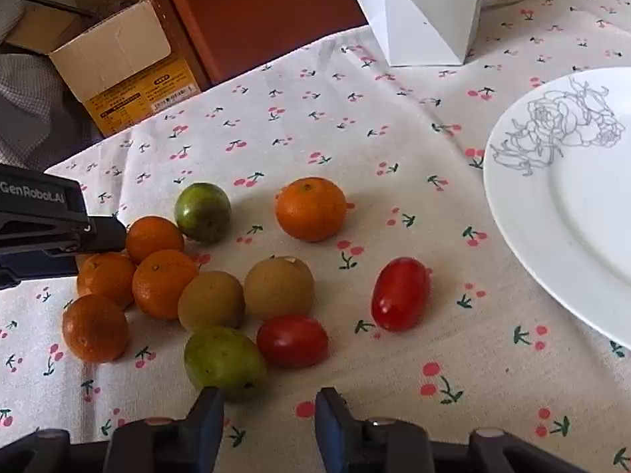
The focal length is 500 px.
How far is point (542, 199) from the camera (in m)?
0.19
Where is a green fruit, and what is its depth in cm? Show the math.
Location: (223, 359)
Edge pixels: (185, 346), (266, 378)
Size in pixels = sqrt((266 - 185)**2 + (378 - 346)**2) = 87 px
True size ~ 3.2 cm
Depth = focal length * true size / size in pixels = 500 * 3.2 / 87 = 18.4 cm
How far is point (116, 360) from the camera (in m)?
0.22
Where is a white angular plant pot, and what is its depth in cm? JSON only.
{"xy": [419, 5], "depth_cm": 27.0}
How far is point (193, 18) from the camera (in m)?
0.35
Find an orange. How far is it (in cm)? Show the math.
Location: (312, 206)
Edge pixels: (275, 209), (346, 209)
Size in pixels = 346 - 275 = 71 px
True size ~ 3.2 cm
Depth = focal length * true size / size in pixels = 500 * 3.2 / 71 = 22.5 cm
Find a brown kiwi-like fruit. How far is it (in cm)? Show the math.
Location: (279, 284)
Edge pixels: (244, 292), (313, 282)
Size in pixels = sqrt((313 - 244)**2 + (292 - 282)**2) = 70 px
True size ~ 2.8 cm
Depth = focal length * true size / size in pixels = 500 * 2.8 / 70 = 20.0 cm
